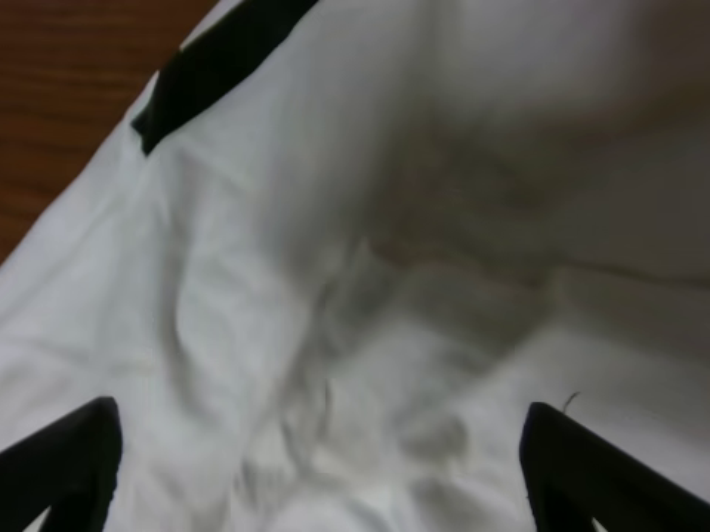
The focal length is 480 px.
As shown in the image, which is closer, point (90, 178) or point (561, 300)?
point (561, 300)

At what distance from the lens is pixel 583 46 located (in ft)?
0.465

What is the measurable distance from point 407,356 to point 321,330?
1.13 inches

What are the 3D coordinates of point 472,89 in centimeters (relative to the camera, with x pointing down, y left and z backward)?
(-5.4, -3.5, -14.8)

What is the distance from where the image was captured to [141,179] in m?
0.168

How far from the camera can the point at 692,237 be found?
0.138m

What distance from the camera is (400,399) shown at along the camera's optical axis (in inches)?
6.01

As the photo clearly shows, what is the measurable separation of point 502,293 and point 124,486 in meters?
0.150

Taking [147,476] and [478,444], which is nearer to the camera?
[478,444]

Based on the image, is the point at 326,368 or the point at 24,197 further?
the point at 24,197

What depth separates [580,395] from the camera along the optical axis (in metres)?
0.143

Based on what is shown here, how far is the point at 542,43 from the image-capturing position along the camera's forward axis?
0.144 meters

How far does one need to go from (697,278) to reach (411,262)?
7.8 cm

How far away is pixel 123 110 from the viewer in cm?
17.0

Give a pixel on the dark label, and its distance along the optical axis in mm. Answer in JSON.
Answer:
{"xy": [215, 67], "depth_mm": 162}

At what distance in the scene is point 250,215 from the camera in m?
0.161

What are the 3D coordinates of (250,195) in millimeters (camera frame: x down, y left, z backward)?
(-24, 35, -161)

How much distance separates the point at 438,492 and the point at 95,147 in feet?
0.557
